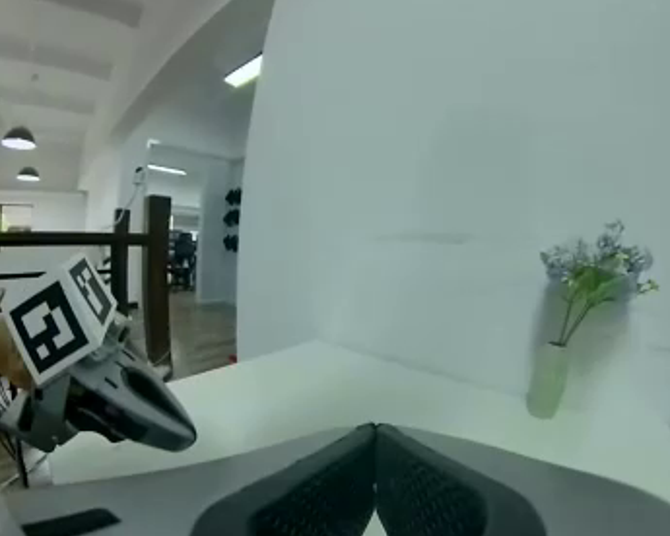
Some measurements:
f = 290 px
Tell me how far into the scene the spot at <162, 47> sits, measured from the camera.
about 191.2cm
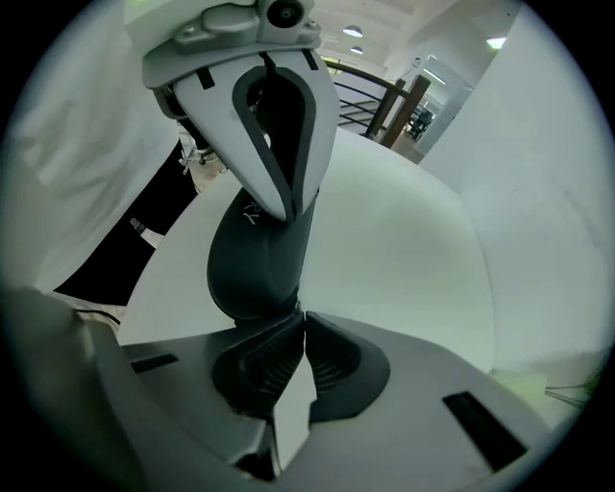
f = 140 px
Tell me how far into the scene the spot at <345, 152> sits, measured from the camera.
about 27.8cm
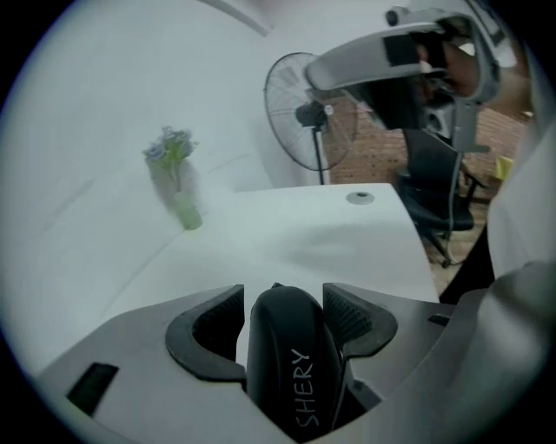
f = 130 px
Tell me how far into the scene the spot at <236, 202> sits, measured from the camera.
about 46.9cm
